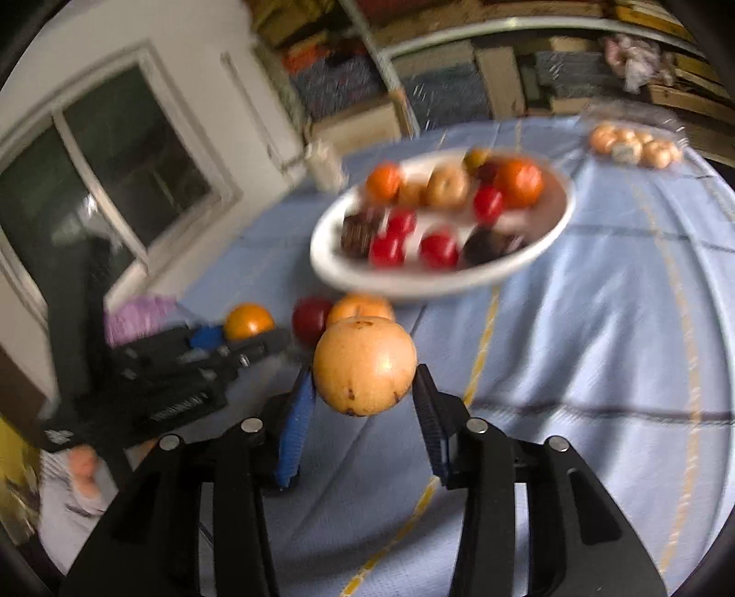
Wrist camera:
In this photo, of the tan fruit located at (366, 361) and the white oval plate located at (542, 222), the more distant one is the white oval plate.
The span of the tan fruit located at (366, 361) from edge to edge is 0.041 meters.
